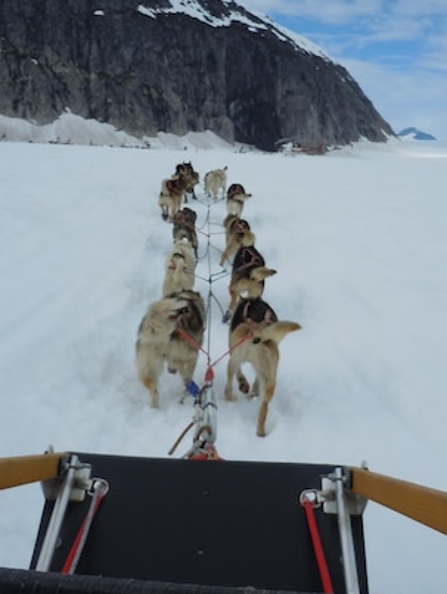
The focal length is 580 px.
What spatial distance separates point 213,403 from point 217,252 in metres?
5.18

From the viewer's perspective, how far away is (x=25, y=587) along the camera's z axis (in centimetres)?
57

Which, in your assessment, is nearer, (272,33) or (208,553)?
(208,553)

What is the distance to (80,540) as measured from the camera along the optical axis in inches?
65.0

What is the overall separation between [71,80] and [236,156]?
47899mm

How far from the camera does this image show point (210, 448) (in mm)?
2324

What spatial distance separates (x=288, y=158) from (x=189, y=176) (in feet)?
38.7

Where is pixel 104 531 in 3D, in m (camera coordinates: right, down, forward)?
(-0.35, 0.69, 1.74)

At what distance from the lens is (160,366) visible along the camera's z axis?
11.2 ft

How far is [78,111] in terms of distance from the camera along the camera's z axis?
61.5m

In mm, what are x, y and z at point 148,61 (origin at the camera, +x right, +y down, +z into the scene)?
(-8625, -27146, 66826)

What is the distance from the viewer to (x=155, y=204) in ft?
32.3

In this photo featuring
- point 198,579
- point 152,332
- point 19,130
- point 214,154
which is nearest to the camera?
point 198,579

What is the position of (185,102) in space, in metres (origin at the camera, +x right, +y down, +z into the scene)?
(-4.45, -22.73, 67.81)

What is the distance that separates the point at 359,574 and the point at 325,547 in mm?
139

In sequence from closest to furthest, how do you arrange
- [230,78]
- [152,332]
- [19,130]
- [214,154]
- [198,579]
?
[198,579]
[152,332]
[214,154]
[19,130]
[230,78]

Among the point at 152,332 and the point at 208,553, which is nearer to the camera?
the point at 208,553

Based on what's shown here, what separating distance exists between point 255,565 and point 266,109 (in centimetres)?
7513

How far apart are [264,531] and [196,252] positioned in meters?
5.17

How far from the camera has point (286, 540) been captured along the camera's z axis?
5.71 ft

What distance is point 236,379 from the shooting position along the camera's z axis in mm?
3790

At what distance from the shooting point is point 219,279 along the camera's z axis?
627cm
